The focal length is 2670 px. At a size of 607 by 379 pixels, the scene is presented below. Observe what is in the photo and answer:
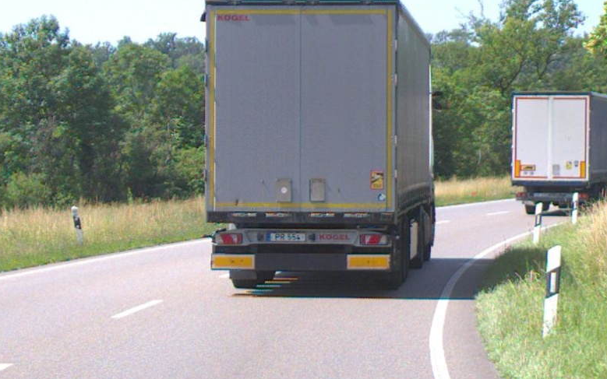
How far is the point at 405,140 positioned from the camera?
3408 centimetres

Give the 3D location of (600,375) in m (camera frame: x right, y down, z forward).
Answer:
(2.11, 1.31, 19.03)

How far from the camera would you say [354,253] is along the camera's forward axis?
115 feet

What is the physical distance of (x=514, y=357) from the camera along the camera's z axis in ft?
76.6

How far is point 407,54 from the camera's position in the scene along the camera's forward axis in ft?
112

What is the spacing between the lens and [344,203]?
34395 millimetres

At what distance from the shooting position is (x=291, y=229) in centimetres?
3446

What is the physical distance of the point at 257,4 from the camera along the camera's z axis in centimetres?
3446

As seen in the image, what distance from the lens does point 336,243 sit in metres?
34.6

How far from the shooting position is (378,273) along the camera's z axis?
35.6 meters
